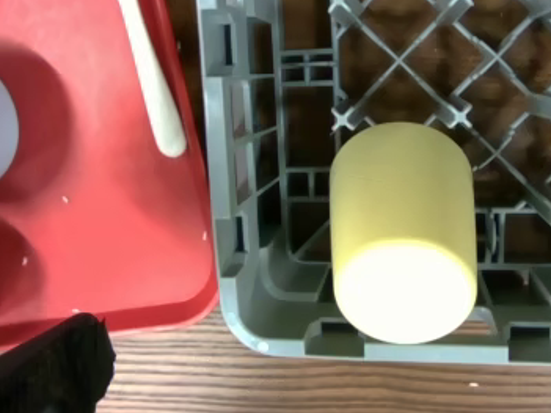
What does the yellow cup measure lengthwise?
9 cm
Determine the physical width of the yellow cup.
6 cm
Say the depth of the yellow cup.
19 cm
